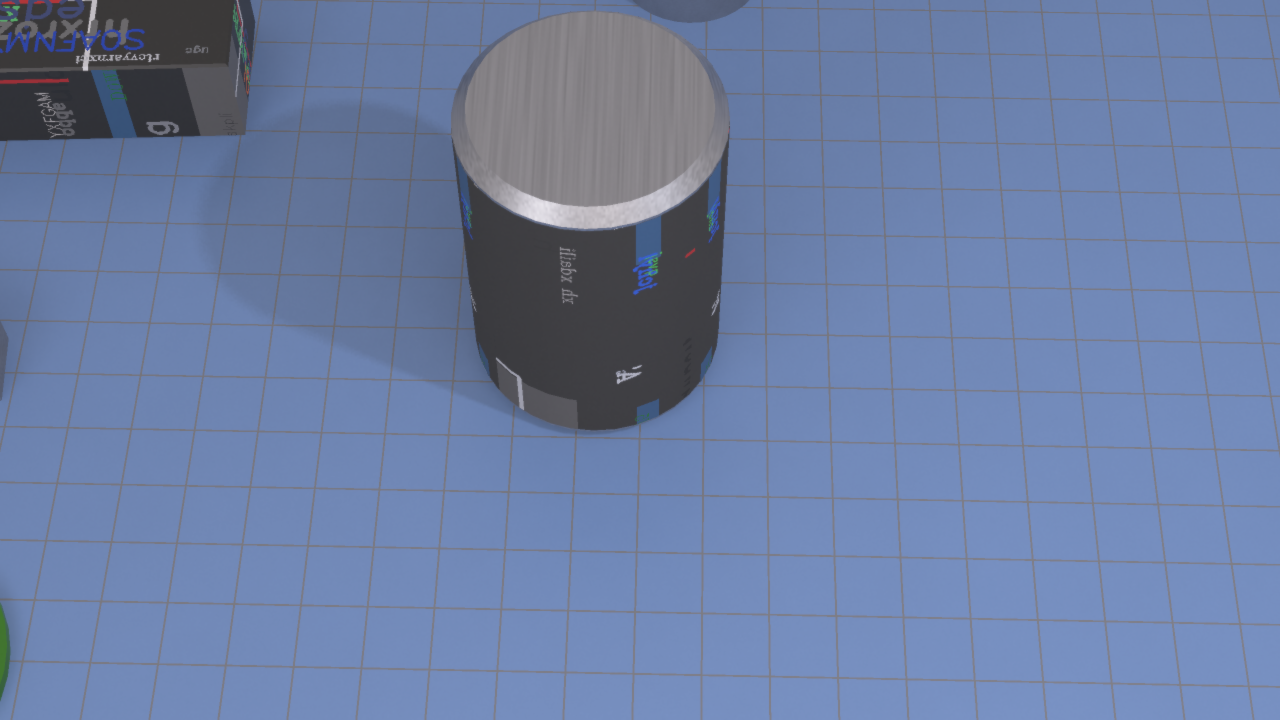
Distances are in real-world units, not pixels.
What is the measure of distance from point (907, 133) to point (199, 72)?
0.747 ft

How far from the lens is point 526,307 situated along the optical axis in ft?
1.917

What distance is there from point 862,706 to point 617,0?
26.8 cm

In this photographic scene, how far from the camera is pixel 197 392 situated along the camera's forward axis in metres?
0.644

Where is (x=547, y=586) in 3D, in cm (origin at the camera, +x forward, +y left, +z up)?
(60.9, 2.6, -6.5)

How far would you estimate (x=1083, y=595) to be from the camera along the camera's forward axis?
1.992ft

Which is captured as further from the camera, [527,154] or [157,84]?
[157,84]

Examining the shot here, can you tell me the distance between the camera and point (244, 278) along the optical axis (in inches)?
26.24

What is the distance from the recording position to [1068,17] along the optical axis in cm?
72.4

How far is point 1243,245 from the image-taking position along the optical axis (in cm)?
67.3

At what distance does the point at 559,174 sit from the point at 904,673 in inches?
6.72

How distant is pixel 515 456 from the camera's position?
632 millimetres

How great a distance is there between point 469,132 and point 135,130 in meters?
0.181

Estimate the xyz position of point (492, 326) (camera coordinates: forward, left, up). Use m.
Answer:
(0.609, 0.042, 0.010)

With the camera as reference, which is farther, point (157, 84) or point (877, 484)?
point (157, 84)

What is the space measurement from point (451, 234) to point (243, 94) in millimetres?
86

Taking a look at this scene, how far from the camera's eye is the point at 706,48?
717 millimetres

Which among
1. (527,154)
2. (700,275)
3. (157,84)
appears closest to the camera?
(527,154)

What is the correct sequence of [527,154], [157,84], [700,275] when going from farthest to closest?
[157,84] > [700,275] > [527,154]

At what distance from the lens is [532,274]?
569 mm

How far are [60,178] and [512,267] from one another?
19.5 centimetres

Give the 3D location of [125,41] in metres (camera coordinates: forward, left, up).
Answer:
(0.672, 0.162, 0.100)
